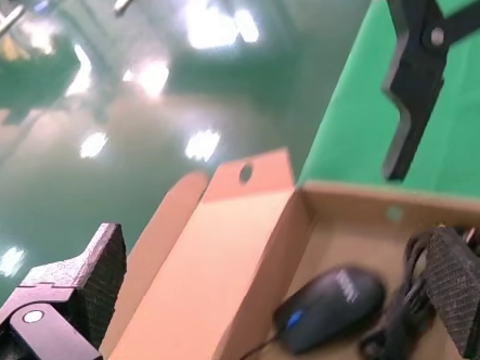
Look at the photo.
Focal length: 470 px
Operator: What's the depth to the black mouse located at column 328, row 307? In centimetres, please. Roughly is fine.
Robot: 41 cm
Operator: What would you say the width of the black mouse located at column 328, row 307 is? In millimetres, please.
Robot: 58 mm
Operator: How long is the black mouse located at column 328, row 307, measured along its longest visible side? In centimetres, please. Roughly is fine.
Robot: 11 cm
